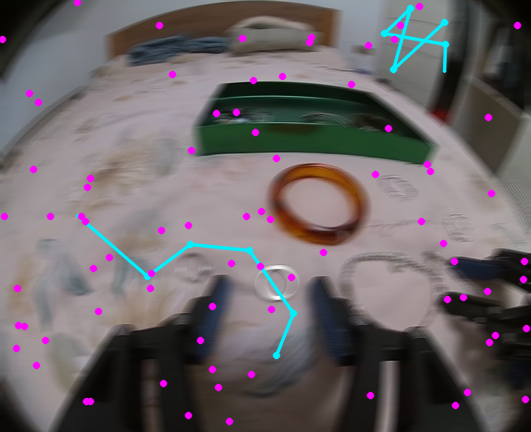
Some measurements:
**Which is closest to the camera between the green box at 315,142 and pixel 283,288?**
Pixel 283,288.

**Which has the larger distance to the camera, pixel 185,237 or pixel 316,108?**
Pixel 316,108.

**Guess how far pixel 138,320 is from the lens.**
Approx. 93 millimeters.

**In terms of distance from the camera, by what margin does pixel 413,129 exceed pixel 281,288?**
Approx. 116 millimeters.

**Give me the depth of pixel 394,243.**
Approx. 138 millimeters.

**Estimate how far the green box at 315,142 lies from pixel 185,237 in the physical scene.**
Approx. 155 millimeters.

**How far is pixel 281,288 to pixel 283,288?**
Approx. 1 millimeter.

